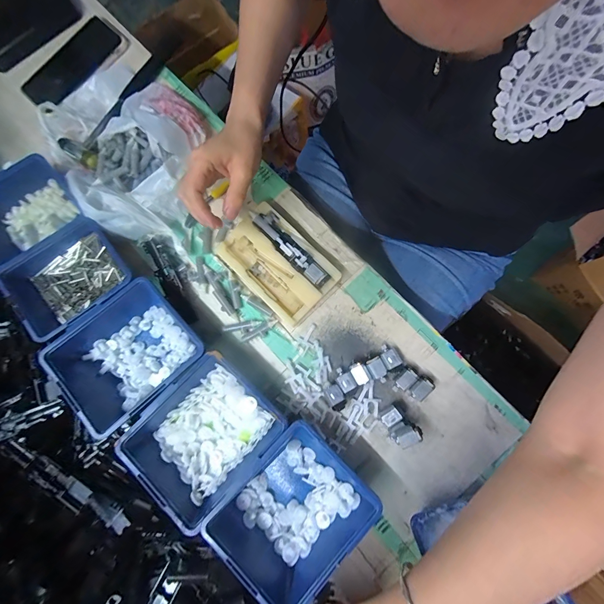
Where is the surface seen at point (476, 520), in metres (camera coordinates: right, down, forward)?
(0.131, 0.164, 0.218)

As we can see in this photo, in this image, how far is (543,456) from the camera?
0.206 meters

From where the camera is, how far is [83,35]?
1.454 feet

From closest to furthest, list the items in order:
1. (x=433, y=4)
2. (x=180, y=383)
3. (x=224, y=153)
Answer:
(x=433, y=4) < (x=224, y=153) < (x=180, y=383)

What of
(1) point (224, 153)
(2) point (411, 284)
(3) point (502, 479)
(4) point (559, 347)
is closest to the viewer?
(3) point (502, 479)

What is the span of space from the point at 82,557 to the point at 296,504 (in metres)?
0.235

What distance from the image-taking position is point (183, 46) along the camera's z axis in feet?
2.775

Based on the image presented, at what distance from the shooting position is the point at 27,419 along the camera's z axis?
0.337 meters

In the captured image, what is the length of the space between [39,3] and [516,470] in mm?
851

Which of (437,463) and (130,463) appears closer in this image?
(130,463)

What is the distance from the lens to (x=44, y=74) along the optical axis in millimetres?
441

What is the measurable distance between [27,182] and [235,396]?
0.390 m

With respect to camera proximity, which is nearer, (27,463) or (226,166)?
(226,166)

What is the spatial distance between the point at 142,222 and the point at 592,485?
1.544ft

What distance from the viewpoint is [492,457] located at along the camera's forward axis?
32.7cm

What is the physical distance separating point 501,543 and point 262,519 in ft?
0.761

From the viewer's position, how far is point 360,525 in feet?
0.956

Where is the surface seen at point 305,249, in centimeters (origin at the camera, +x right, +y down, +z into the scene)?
(0.5, -6.5, 35.6)

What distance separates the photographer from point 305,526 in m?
0.320

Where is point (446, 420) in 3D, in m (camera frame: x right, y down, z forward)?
(0.167, 0.137, 0.336)

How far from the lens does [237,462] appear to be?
0.318 metres

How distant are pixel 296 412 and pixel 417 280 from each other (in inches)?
9.42

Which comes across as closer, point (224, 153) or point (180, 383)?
point (224, 153)
